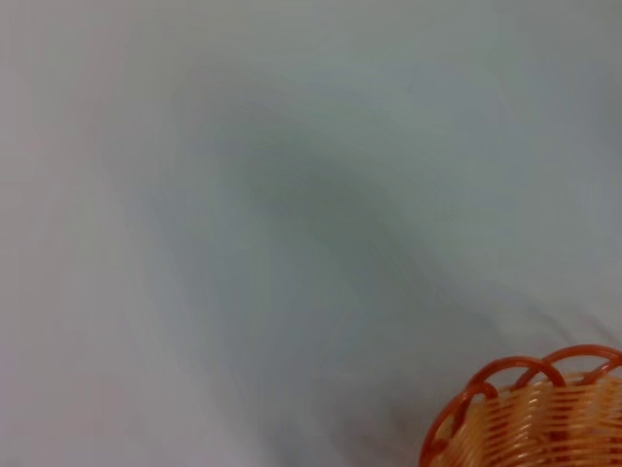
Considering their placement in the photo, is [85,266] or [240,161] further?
[240,161]

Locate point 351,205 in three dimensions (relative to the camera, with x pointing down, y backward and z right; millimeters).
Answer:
(-14, -278, 22)

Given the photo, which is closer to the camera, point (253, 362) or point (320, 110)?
point (253, 362)

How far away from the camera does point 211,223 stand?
26.0cm

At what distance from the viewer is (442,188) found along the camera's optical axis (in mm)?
293

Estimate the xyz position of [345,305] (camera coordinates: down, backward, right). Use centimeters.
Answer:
(3.0, -25.1, 1.7)

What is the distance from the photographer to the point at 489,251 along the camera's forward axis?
0.279 m

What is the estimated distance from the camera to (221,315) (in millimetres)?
239

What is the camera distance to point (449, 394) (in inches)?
9.43

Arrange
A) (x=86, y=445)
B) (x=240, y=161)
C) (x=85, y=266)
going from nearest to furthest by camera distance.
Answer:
(x=86, y=445) < (x=85, y=266) < (x=240, y=161)

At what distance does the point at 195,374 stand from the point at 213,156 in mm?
105

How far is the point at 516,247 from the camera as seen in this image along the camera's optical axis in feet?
0.927

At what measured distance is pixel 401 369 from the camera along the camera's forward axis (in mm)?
241

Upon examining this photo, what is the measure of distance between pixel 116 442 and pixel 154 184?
11.1 cm

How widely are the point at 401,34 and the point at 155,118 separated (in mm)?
153

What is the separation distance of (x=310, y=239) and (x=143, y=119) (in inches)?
3.91

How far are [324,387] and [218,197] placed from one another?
0.097 metres

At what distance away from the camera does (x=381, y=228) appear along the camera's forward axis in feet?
0.901

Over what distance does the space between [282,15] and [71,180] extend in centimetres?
15.4

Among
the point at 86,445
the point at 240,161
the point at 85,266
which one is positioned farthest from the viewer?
the point at 240,161

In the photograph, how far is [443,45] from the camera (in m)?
0.347

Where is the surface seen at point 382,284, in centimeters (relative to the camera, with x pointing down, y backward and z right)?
(2.1, -26.0, 3.4)

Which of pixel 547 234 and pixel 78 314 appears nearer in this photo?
pixel 78 314
